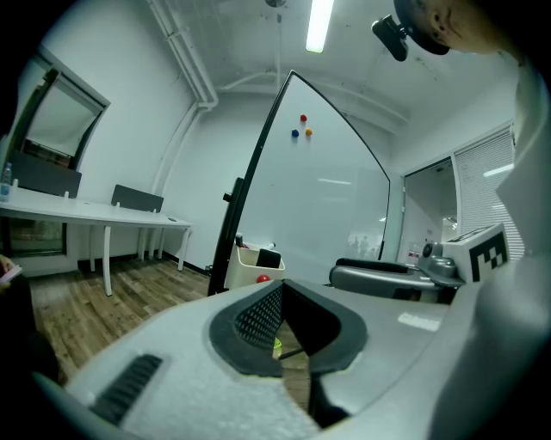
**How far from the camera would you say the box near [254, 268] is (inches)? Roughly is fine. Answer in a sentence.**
The box near [254, 268] sits about 10 inches away.

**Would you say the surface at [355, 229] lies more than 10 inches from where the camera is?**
Yes.

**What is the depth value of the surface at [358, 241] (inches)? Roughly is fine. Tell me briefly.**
27 inches or so.

